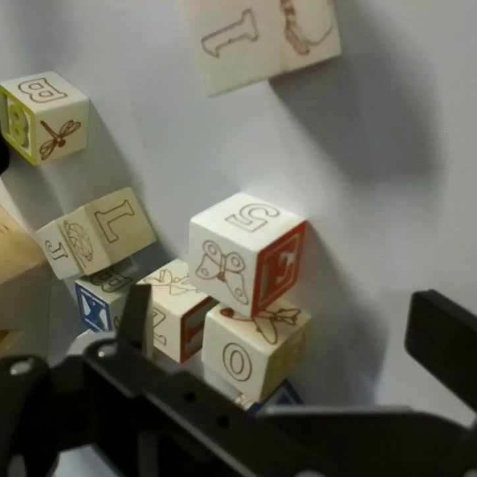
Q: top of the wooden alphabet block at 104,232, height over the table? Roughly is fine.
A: 3 cm.
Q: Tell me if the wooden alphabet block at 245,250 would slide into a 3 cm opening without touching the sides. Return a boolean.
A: False
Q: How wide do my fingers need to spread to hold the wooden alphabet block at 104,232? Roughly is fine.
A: 4 cm.
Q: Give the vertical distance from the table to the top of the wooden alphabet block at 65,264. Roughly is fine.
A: 3 cm.
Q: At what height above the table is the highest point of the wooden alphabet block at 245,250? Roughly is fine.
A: 3 cm.
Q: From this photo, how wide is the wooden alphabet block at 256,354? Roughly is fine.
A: 4 cm.
